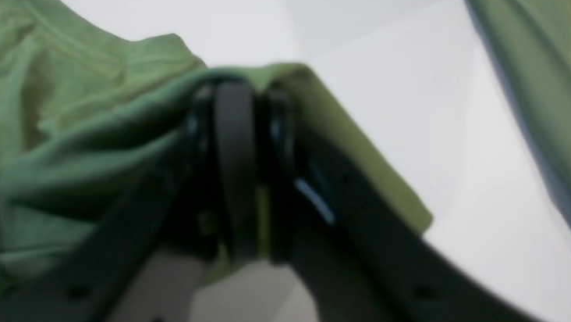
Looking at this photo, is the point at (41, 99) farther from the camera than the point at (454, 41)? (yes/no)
No.

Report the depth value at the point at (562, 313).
255 mm.

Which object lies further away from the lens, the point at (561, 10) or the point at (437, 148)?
The point at (561, 10).

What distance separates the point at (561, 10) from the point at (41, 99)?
406 mm.

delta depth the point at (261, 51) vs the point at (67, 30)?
46 mm.

